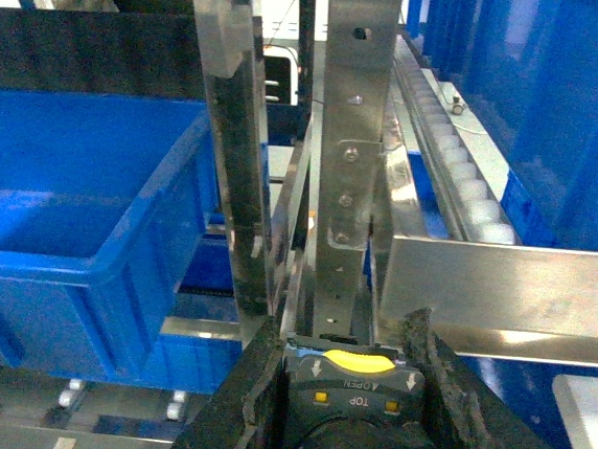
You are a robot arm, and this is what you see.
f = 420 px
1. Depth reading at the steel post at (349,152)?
Around 33.9cm.
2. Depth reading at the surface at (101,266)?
Around 31.1cm.
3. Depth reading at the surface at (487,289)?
Around 24.4cm.
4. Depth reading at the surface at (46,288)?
Around 32.3cm.
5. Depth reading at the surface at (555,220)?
Around 28.4cm.
